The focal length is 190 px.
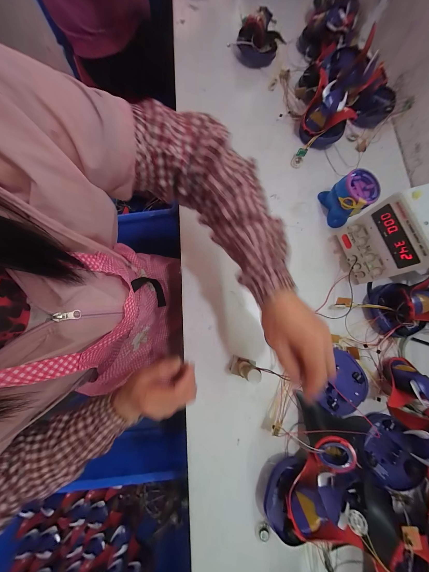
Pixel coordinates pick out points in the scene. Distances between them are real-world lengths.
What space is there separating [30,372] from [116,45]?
919 millimetres

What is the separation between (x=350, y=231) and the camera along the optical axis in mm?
399

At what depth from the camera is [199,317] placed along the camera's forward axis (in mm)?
396

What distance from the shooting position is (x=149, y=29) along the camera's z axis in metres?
0.55

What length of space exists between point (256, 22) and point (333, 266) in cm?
62.8

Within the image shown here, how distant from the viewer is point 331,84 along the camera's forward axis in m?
0.43

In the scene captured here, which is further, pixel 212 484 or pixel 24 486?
pixel 212 484

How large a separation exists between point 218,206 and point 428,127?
2.053 ft

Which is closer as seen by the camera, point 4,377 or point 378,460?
point 4,377

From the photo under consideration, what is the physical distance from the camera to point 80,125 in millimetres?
168

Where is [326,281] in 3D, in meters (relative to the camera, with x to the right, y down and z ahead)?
(0.247, -0.009, 0.424)

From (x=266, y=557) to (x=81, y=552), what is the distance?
0.59 m

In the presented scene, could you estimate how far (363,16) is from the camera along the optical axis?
0.55 m

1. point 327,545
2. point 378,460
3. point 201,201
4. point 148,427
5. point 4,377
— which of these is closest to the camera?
point 4,377

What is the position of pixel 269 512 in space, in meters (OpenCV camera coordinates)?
(0.090, 0.368, 0.315)

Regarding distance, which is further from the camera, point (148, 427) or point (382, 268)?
point (148, 427)

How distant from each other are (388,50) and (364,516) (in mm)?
1075

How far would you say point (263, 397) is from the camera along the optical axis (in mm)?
367

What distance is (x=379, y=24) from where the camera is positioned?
539mm

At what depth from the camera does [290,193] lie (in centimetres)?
46.6

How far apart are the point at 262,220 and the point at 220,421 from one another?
14.09 inches

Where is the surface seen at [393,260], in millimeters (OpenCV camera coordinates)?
(319, -46, 345)

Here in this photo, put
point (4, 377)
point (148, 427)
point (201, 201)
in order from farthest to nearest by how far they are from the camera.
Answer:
point (148, 427) > point (201, 201) > point (4, 377)
